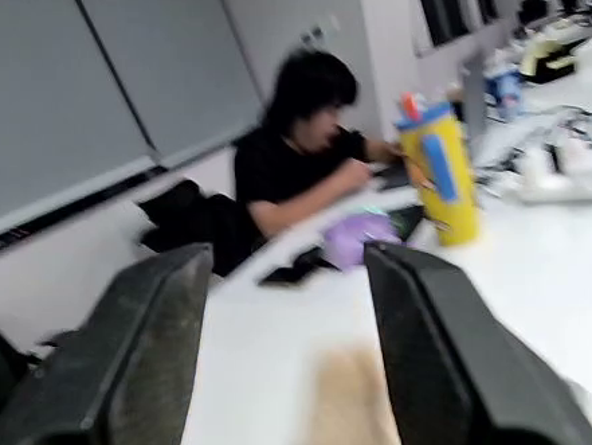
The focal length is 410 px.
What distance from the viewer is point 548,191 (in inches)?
26.12

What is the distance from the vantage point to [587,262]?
502 millimetres

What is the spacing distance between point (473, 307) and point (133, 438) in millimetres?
56

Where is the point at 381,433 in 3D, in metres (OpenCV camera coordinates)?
(0.077, 0.190, 0.363)

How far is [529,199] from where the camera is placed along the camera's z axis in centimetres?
69.4

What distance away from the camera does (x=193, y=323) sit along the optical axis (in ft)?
0.270

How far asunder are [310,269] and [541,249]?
0.361 m

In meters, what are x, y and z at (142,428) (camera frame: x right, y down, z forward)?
(-0.023, 0.031, 0.060)

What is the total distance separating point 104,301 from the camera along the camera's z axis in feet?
0.214

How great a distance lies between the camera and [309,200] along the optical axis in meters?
1.101

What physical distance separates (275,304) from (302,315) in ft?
0.277

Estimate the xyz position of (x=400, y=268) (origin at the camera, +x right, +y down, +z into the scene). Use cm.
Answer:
(2.0, 0.9, 7.8)

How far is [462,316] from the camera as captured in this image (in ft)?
0.210

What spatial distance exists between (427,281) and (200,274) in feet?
0.150

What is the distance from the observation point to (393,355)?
0.078 metres

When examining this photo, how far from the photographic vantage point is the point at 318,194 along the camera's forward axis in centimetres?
110.7
